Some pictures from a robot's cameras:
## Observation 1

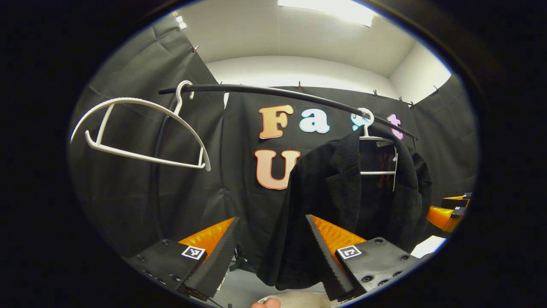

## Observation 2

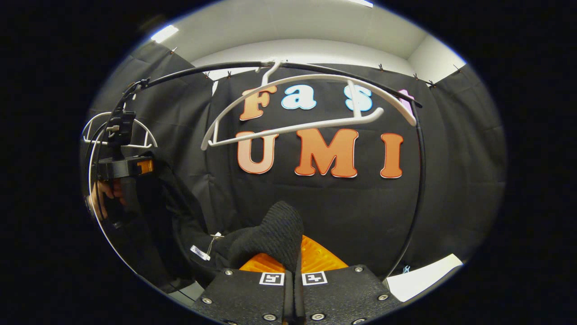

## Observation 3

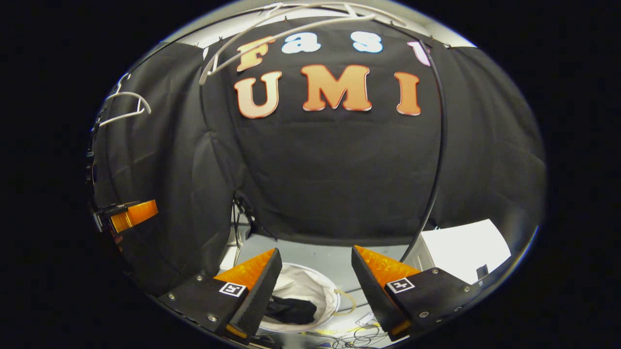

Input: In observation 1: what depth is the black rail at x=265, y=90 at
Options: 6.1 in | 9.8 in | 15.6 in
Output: 9.8 in
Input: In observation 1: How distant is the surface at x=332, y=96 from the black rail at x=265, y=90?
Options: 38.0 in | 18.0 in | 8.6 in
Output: 38.0 in
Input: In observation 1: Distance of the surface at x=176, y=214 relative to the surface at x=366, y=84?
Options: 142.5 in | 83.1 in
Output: 83.1 in
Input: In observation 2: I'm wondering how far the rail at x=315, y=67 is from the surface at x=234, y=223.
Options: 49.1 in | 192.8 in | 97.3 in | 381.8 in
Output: 49.1 in
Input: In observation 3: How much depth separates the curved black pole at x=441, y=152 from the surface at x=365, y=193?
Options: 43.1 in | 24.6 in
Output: 24.6 in
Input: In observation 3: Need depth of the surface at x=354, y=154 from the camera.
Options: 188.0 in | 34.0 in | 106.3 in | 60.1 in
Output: 34.0 in
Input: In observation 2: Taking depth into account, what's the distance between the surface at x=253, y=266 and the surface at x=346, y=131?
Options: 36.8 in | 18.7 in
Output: 36.8 in
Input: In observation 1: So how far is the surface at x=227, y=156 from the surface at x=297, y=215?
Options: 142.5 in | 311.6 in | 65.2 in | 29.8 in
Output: 29.8 in
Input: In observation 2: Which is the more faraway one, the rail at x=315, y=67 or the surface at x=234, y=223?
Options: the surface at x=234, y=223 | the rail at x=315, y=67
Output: the surface at x=234, y=223
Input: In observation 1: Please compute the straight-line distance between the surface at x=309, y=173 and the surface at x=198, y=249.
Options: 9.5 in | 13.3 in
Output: 13.3 in
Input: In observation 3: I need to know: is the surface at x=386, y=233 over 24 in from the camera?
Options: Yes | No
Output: Yes
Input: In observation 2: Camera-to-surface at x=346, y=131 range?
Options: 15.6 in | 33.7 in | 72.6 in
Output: 33.7 in
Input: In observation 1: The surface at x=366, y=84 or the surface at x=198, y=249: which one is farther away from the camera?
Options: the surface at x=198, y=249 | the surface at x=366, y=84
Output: the surface at x=366, y=84
